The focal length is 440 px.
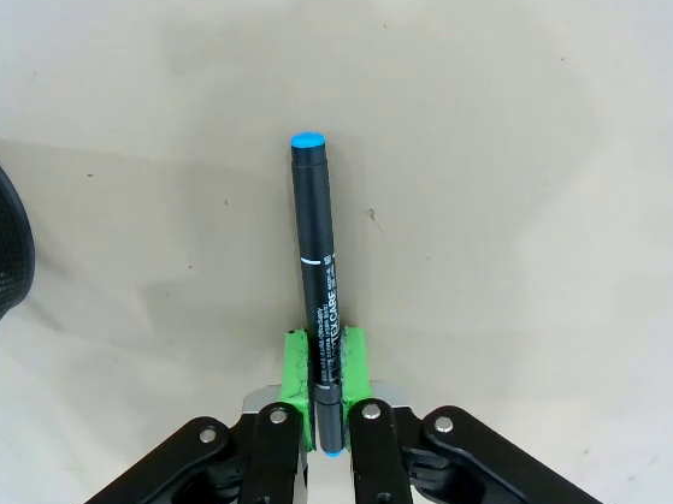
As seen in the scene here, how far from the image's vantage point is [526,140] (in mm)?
119

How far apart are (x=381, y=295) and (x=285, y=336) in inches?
1.37

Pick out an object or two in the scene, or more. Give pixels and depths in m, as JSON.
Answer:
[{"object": "black pen", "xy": [318, 278], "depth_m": 0.127}]

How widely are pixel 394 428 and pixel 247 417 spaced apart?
0.038 m

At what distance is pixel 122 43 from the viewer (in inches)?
4.05

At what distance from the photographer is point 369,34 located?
0.345ft

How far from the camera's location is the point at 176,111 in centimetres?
11.4

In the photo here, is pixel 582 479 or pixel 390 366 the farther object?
pixel 582 479

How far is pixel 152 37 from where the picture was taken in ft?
0.337

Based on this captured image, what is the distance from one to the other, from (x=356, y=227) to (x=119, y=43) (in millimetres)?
90

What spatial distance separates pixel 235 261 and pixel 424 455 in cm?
8.3

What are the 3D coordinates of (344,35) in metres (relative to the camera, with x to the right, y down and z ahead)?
(0.003, -0.057, 0.105)

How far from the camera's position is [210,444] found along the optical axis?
92mm

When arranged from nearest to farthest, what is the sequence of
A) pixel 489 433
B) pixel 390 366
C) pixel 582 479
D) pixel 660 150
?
1. pixel 489 433
2. pixel 660 150
3. pixel 390 366
4. pixel 582 479

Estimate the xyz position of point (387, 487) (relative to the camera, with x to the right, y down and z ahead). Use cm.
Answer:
(1.1, 4.8, 8.0)

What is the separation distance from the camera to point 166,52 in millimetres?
105

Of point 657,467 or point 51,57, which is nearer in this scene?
point 51,57

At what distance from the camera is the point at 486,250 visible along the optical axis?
0.453 feet
